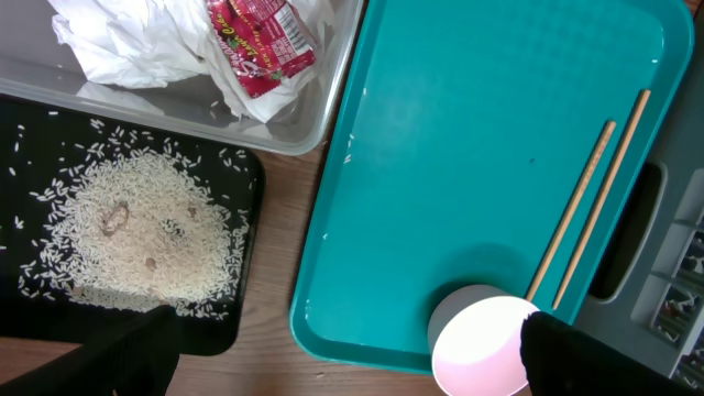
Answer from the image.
Is the target, the red-and-white snack wrapper at (259, 40), left or right of where the fingers are?
Answer: left
Along the gripper's forward direction, how far do the fingertips have left to the red-and-white snack wrapper at (259, 40)?
Answer: 21.2 centimetres
